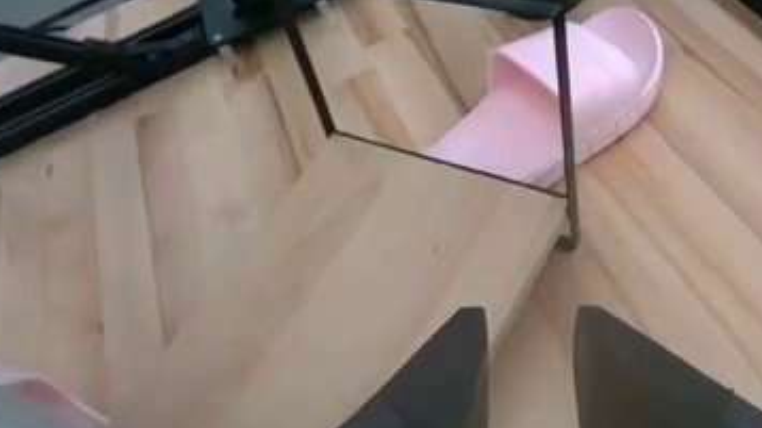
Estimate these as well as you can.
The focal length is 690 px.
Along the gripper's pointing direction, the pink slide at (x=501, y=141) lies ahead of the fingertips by 0.396m.
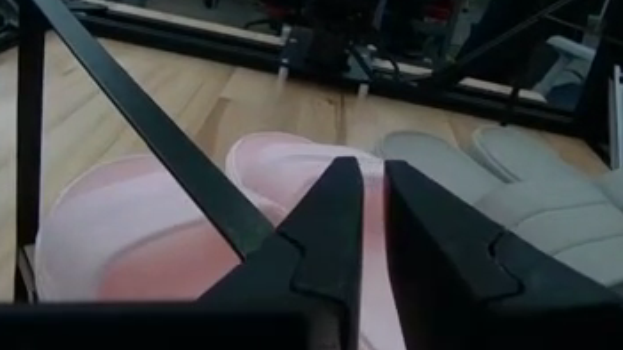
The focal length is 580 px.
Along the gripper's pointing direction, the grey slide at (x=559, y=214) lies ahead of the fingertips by 0.183m.
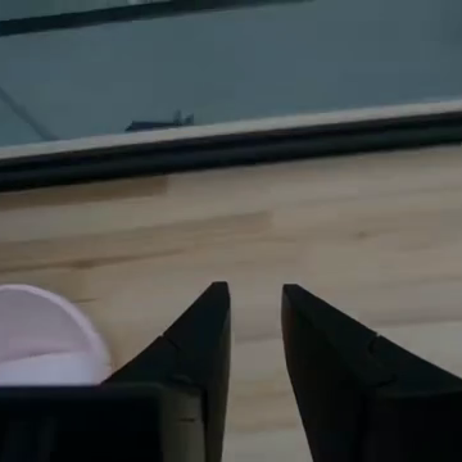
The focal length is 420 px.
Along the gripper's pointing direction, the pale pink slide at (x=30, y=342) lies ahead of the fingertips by 0.127m.
